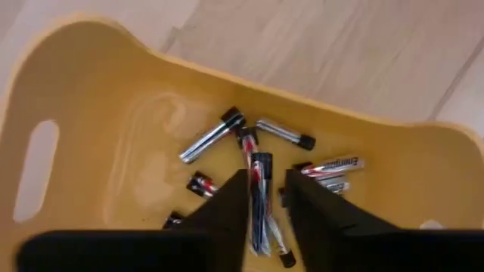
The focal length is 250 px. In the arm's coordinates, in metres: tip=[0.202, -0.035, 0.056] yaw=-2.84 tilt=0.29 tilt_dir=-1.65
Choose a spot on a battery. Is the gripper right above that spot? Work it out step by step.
Battery: pixel (260, 226)
Spot straight below the gripper: (266, 181)
Gap right in the image ≈ -0.004 m
Gap up in the image ≈ -0.017 m
Image right, in the arm's axes = (cos(yaw), sin(yaw)) = (cos(-2.84), sin(-2.84)) = (-0.955, -0.297)
Image up, in the arm's axes = (-sin(yaw), cos(yaw)) = (0.297, -0.955)
Move = gap right × image right + gap up × image up = -0.004 × (-0.955, -0.297) + (-0.017) × (0.297, -0.955) = (-0.001, 0.017) m
Goal = tip + move = (0.202, -0.035) + (-0.001, 0.017) = (0.201, -0.018) m
Distance to move = √((-0.001)² + 0.017²) = 0.017 m
Lined up (within 0.02 m)? 0.017 < 0.02, so yes
